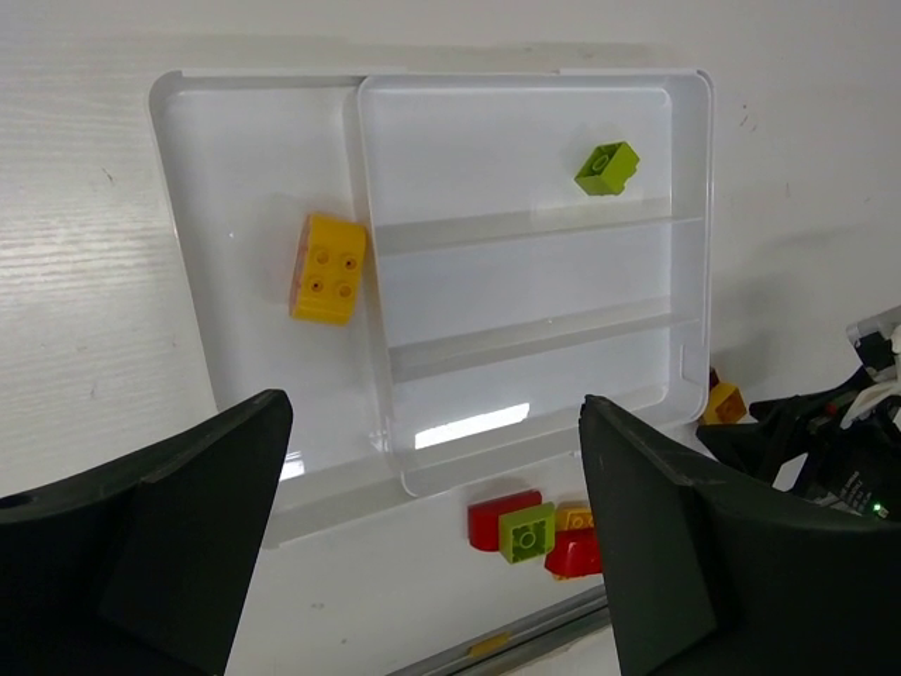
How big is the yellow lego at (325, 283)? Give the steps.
True span ≈ 5.9 cm
Edge pixels: (319, 320), (337, 218)
Span in the image = √((337 − 319)² + (320 − 218)²) = 104 px
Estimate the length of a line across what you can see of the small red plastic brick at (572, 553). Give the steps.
True span ≈ 3.6 cm
Edge pixels: (570, 531), (575, 576)
Span in the image = √((575 − 570)² + (576 − 531)²) = 45 px
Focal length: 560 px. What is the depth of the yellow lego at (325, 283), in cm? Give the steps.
Distance = focal length × true span / span in the image = 560 × 5.9 / 104 = 31.8 cm
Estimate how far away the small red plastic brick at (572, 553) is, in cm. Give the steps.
Distance = focal length × true span / span in the image = 560 × 3.6 / 45 = 44.8 cm
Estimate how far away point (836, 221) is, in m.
0.542
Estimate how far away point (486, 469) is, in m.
0.400
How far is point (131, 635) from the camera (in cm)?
7.9
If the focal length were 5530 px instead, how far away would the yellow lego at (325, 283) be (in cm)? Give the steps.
Distance = focal length × true span / span in the image = 5530 × 5.9 / 104 = 313.7 cm
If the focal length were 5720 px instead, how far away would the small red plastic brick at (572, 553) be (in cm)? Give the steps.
Distance = focal length × true span / span in the image = 5720 × 3.6 / 45 = 457.6 cm
